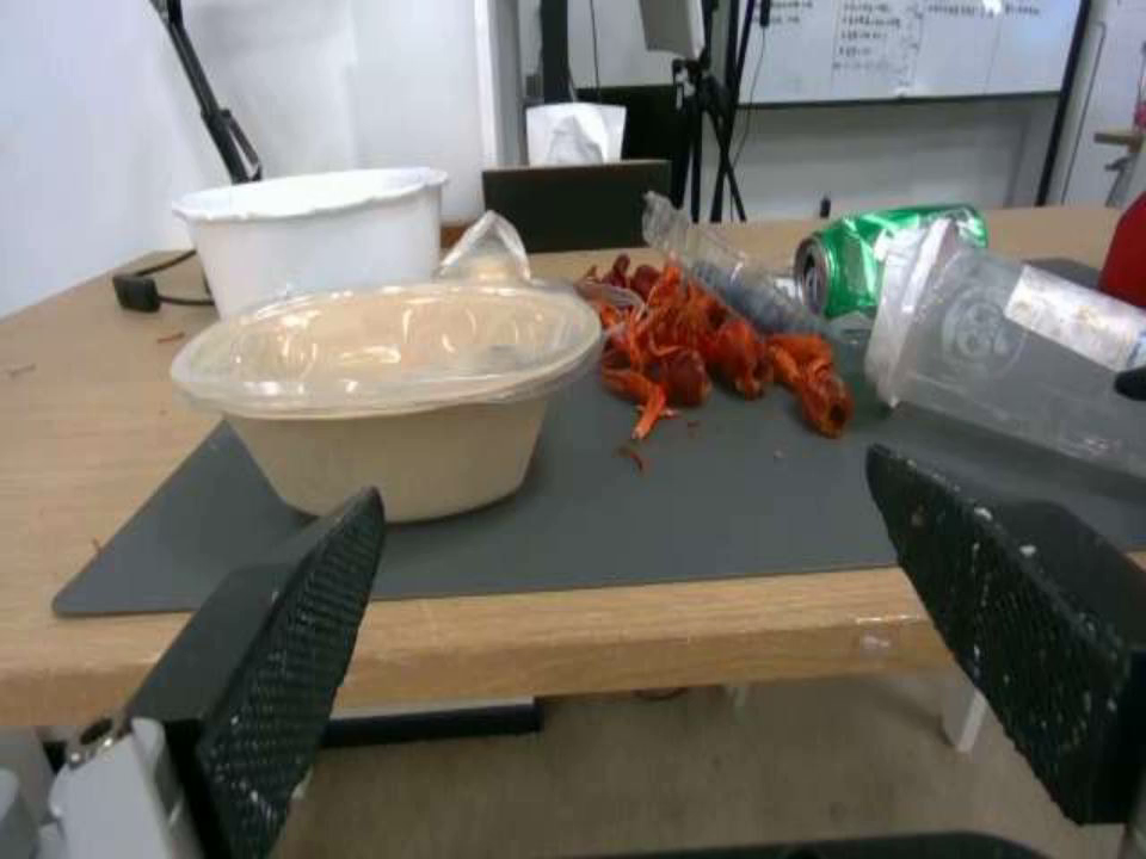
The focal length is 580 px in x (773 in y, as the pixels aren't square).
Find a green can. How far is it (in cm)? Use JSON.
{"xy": [837, 270], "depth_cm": 45.3}
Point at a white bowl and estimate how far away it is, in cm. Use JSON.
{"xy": [324, 230], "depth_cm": 43.3}
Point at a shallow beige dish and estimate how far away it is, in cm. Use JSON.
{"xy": [407, 391], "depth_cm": 23.0}
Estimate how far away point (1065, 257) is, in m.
0.64
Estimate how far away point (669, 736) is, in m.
1.15
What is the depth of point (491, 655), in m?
0.23
